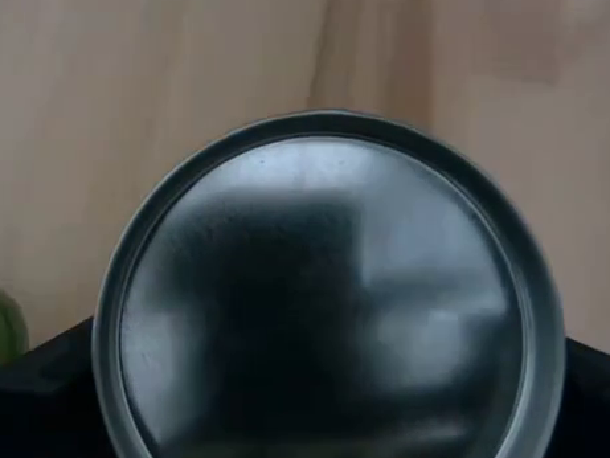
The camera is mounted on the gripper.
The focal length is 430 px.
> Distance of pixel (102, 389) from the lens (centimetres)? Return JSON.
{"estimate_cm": 6.2}
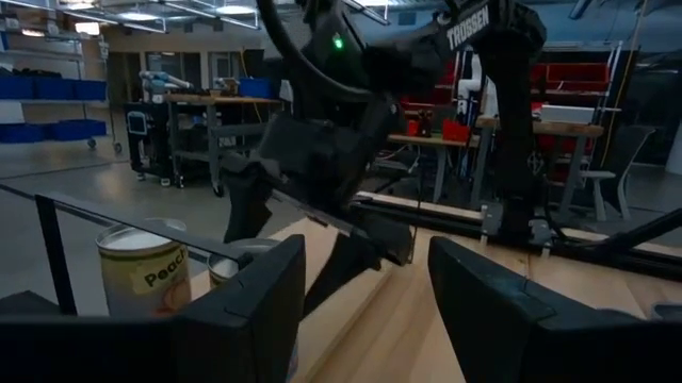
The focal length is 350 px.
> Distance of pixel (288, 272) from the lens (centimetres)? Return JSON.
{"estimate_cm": 8.0}
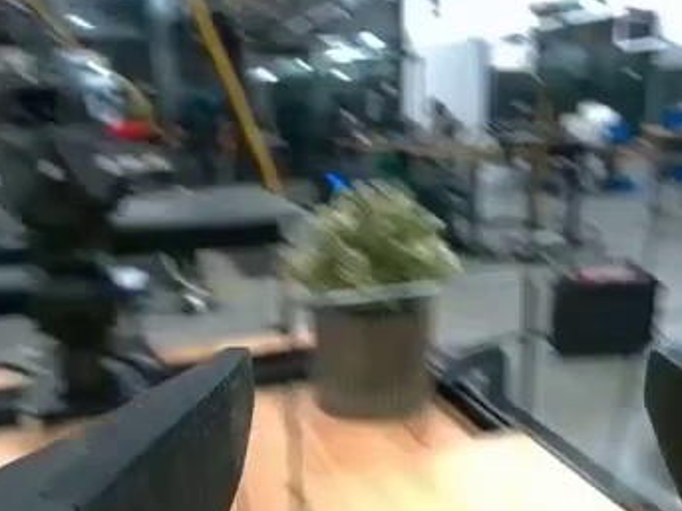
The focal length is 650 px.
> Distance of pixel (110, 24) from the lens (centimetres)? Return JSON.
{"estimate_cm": 422.9}
